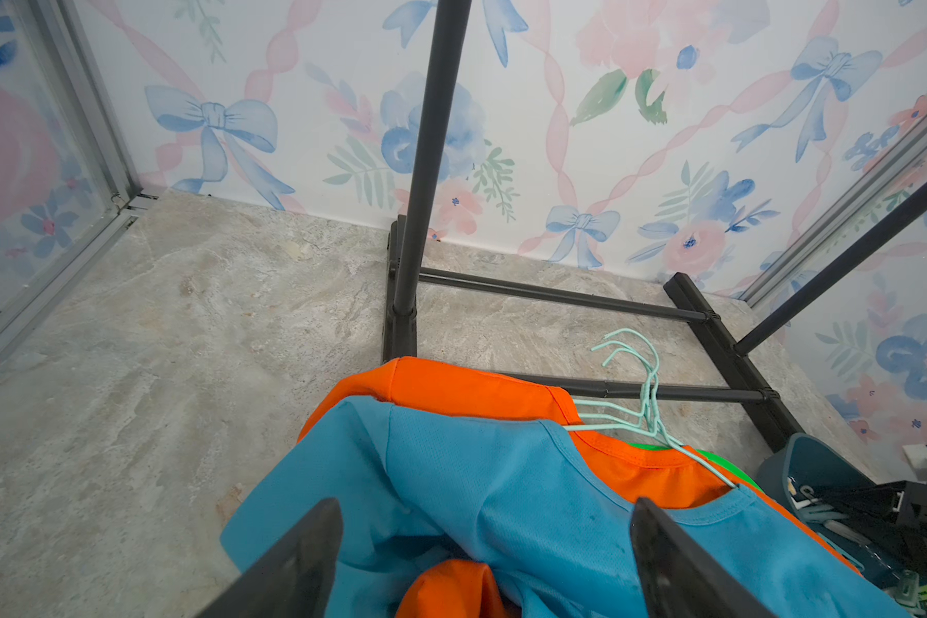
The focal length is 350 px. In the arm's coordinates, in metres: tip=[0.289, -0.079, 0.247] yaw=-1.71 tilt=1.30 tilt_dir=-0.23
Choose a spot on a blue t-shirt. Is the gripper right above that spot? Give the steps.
Blue t-shirt: pixel (489, 492)
Spot straight below the gripper: (411, 604)
Offset right in the picture ≈ 0.034 m
Offset up in the picture ≈ 0.046 m
Picture right, in the arm's axes = (cos(yaw), sin(yaw)) = (cos(-1.71), sin(-1.71)) = (-0.139, -0.990)
Picture up, in the arm's axes = (-sin(yaw), cos(yaw)) = (0.990, -0.139)
Move = offset right * picture right + offset up * picture up = 0.034 * (-0.139, -0.990) + 0.046 * (0.990, -0.139) = (0.041, -0.040) m
New position = tip + move = (0.289, -0.079) + (0.041, -0.040) = (0.330, -0.119) m
Distance to move = sqrt(0.041^2 + (-0.040)^2) = 0.057 m
Lined up (within 0.02 m)? 0.057 >= 0.02, so no
